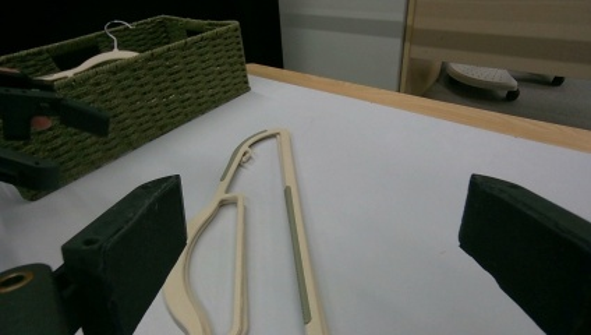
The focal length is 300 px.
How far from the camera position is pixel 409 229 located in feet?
0.921

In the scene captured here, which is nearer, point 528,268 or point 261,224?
point 528,268

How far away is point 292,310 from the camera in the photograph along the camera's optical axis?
231mm

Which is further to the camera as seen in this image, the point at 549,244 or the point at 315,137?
the point at 315,137

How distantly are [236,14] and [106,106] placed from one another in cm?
112.3

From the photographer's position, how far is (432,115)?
1.558ft

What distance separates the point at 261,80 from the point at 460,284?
50.2 centimetres

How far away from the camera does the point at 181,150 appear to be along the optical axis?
0.433 metres

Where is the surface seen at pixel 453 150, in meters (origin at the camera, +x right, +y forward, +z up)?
(0.193, 0.367, 0.021)

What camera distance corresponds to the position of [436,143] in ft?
1.250

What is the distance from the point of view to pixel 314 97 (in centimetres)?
52.7

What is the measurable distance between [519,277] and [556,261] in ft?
0.038

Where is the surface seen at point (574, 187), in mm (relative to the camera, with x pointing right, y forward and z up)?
(278, 298, -20)

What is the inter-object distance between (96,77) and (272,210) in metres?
0.284

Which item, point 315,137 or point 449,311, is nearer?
point 449,311

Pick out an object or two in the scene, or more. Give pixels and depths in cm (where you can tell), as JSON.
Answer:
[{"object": "hanger", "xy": [296, 236]}, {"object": "basket", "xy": [138, 77], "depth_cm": 41.8}]

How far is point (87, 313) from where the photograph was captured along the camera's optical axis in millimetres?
60

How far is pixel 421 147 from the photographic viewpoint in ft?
1.239
